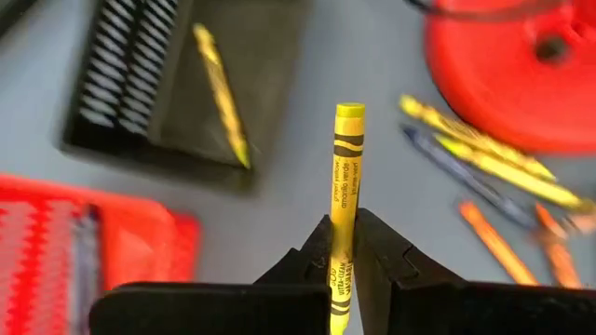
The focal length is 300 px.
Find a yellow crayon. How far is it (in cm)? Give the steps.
Position in the image: (450, 126)
Edges: (400, 101), (555, 179)
Span in pixels = sqrt((555 - 400)^2 + (179 - 101)^2) = 174 px
True span: about 9.6 cm
Depth = focal length * true span / span in pixels = 300 * 9.6 / 174 = 16.6 cm
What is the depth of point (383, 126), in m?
0.185
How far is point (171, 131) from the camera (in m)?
0.201
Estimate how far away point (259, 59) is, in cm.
19.5
